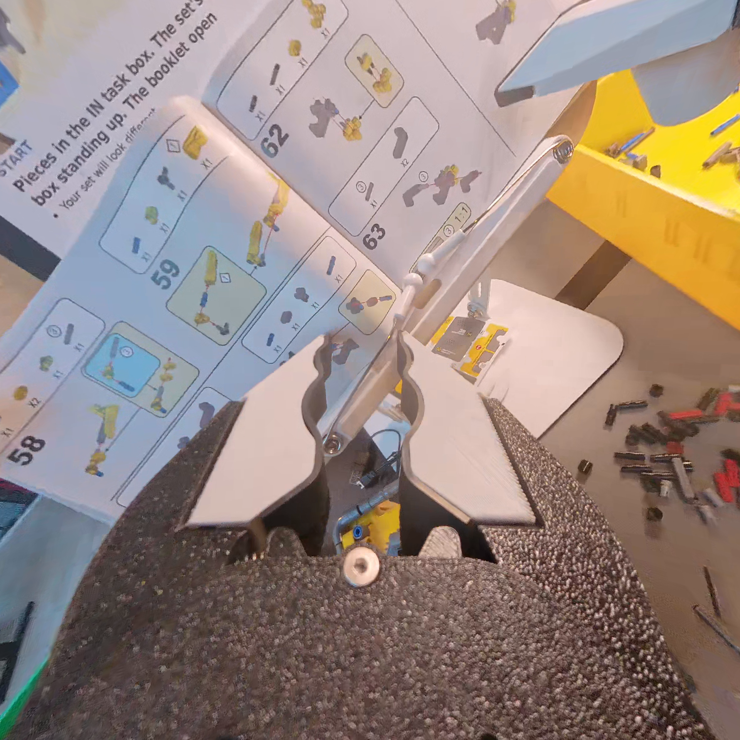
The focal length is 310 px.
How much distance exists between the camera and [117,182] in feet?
0.380

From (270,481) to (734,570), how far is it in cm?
25.7

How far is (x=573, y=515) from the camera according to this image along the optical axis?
0.064 m

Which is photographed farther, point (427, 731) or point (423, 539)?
point (423, 539)

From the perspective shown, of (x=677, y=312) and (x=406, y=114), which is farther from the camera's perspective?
(x=677, y=312)

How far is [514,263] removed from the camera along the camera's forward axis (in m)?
0.351

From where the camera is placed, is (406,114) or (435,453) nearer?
(435,453)

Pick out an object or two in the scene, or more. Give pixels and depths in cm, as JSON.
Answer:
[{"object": "counter", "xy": [661, 340], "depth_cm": 23.8}]

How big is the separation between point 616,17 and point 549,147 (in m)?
0.064

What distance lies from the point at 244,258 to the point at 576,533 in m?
0.140

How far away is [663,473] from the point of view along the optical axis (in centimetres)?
20.0

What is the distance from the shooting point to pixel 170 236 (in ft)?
0.403

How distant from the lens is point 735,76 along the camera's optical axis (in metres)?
0.107

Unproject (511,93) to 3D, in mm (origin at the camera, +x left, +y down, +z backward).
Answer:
(-56, -110, -123)

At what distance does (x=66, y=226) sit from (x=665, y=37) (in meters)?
0.216

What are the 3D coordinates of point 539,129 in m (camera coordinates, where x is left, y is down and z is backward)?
(-0.090, -0.128, -0.165)

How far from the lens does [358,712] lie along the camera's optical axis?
0.125ft

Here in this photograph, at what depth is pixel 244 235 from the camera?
128 mm
